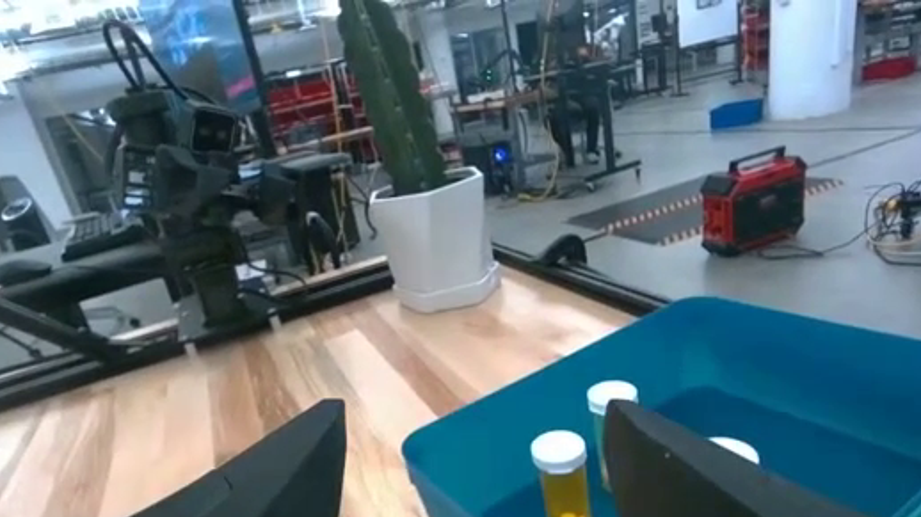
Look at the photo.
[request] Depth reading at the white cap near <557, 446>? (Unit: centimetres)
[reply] It's about 28.5 centimeters away.
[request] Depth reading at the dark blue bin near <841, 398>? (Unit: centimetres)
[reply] It's about 33.9 centimeters away.
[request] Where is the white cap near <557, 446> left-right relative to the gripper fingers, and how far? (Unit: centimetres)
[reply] My estimate is 6.2 centimeters right.
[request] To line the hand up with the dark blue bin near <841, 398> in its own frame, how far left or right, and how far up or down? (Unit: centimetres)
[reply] Move the gripper 24.5 centimeters right and 10.7 centimeters down.
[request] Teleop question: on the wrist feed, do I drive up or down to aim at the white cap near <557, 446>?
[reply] Move the hand down.
